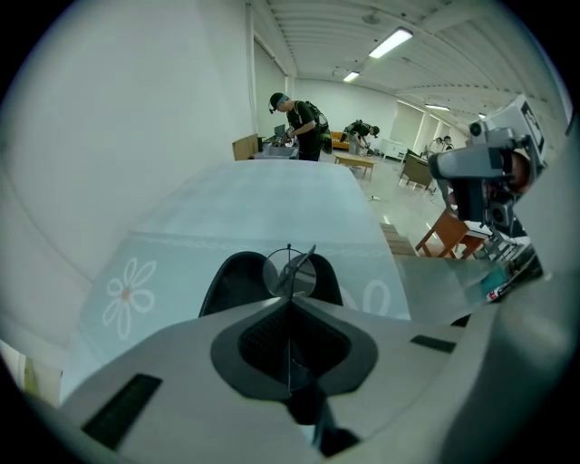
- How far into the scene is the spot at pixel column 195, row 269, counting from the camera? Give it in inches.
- 7.1in
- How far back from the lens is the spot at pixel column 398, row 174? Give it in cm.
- 330.7cm
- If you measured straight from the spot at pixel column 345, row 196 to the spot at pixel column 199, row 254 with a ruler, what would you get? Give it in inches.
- 13.3in
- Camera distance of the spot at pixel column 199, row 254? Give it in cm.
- 19.9cm
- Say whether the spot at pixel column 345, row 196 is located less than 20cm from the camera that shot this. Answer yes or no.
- no
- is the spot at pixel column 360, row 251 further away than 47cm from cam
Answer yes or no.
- no
